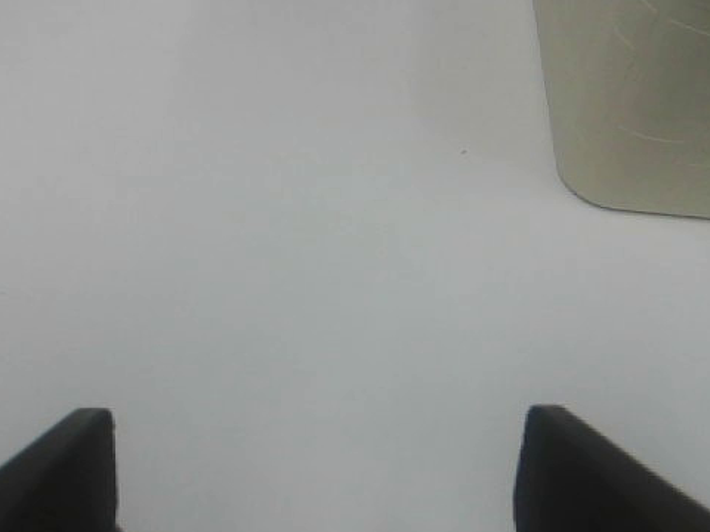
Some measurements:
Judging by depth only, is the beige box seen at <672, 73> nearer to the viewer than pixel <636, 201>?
yes

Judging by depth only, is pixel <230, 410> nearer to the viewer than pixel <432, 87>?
yes

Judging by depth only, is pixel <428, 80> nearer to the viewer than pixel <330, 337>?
no

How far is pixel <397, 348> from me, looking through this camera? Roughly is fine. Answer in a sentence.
The depth at pixel <397, 348> is 37 centimeters.

